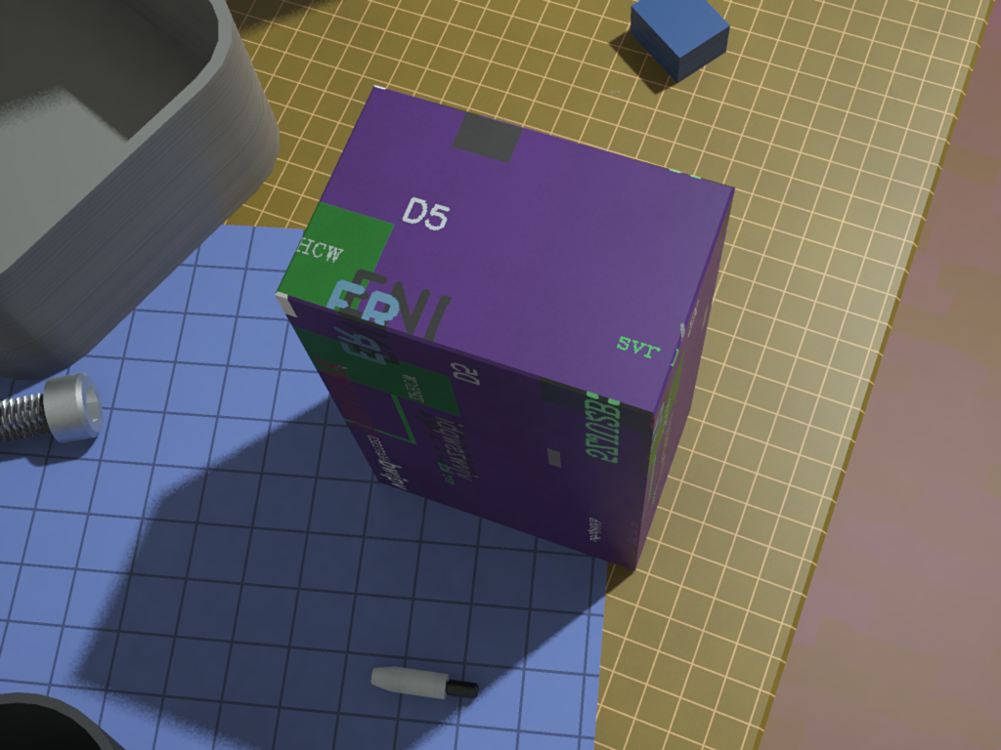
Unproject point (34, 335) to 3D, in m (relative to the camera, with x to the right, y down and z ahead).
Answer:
(-0.171, -0.015, 0.464)

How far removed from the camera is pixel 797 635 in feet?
3.71

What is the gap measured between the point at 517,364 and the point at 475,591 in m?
0.17

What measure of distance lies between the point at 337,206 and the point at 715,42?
24.8 centimetres

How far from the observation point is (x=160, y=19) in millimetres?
531

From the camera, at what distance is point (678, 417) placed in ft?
1.33

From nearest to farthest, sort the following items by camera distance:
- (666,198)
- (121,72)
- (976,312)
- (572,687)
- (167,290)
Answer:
(666,198), (572,687), (167,290), (121,72), (976,312)

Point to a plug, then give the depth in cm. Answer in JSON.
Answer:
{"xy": [422, 683], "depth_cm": 43.2}

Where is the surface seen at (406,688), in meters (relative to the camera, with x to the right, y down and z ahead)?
(-0.032, 0.107, 0.433)

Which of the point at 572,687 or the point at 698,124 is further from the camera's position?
the point at 698,124

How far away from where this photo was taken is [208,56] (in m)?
0.52

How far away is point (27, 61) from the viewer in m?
0.55

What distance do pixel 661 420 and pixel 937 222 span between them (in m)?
1.04

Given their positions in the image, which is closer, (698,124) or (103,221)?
(103,221)

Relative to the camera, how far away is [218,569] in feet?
1.51

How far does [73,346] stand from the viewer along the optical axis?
1.594 ft

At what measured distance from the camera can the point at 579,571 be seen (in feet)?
1.48

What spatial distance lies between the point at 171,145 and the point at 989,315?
976 millimetres
